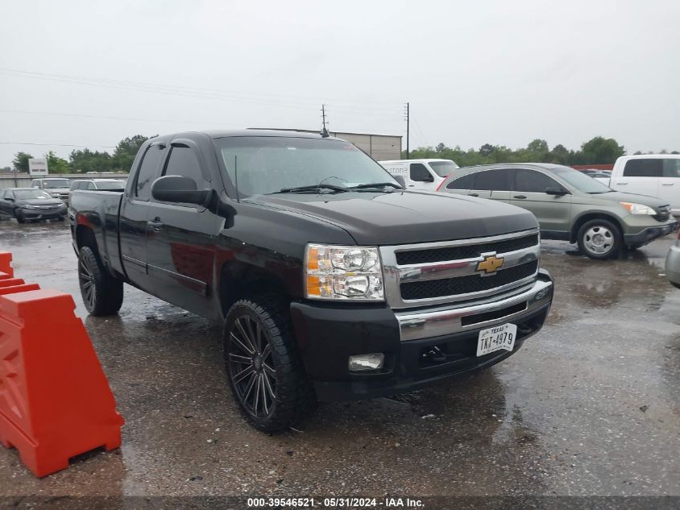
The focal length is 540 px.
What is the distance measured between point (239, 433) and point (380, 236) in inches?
59.2

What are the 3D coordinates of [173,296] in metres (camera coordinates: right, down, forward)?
(-1.31, 0.33, 4.23)

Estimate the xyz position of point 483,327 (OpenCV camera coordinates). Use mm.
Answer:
(800, 405, 3005)

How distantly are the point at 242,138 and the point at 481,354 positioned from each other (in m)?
2.38

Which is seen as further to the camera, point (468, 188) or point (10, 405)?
point (468, 188)

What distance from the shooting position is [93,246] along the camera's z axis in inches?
226

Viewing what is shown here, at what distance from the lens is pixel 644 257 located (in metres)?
9.41

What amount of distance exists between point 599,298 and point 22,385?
19.9ft

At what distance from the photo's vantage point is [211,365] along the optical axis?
4.40m

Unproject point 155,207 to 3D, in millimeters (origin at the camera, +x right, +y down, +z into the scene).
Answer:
(-1510, -388, 4386)

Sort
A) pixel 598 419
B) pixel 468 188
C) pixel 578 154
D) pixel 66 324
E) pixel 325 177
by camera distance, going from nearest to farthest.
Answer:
pixel 66 324
pixel 598 419
pixel 325 177
pixel 468 188
pixel 578 154

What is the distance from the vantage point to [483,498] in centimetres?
259

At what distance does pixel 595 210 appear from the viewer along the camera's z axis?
9.18 m

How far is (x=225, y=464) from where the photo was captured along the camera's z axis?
290 centimetres

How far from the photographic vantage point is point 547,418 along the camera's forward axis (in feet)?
11.2

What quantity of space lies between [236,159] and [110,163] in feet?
247

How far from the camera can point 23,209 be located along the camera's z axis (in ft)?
63.2

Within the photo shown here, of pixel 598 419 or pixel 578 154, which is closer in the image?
pixel 598 419

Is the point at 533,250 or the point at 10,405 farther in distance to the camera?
the point at 533,250

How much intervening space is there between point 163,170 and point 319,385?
101 inches

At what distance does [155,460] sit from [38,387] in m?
0.72

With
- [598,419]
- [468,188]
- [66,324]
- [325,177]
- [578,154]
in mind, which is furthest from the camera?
[578,154]

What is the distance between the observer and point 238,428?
3.31m
